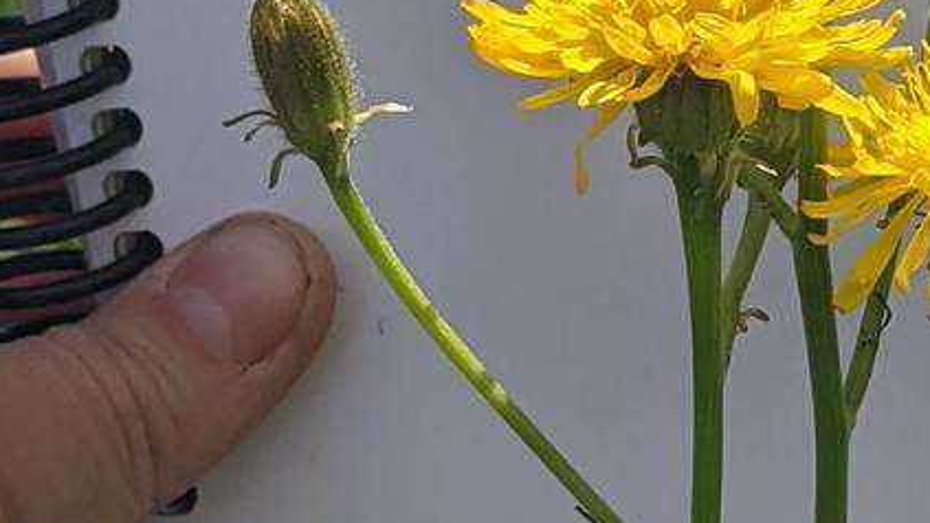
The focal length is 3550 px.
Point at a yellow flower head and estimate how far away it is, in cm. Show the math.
Position in the image: (682, 31)
Opposite edges: (471, 31), (895, 27)
Size in pixels = √((895 − 471)² + (31 − 27)²) = 424 px
Physical size ≈ 3.6 cm
Depth = focal length × physical size / size in pixels = 3550 × 3.6 / 424 = 30.1 cm
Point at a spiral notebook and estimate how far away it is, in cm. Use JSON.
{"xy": [416, 513], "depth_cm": 39.8}
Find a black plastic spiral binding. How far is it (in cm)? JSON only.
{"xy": [38, 277], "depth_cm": 41.2}
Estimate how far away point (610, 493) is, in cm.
39.3
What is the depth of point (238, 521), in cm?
40.0
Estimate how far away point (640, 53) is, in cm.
29.6
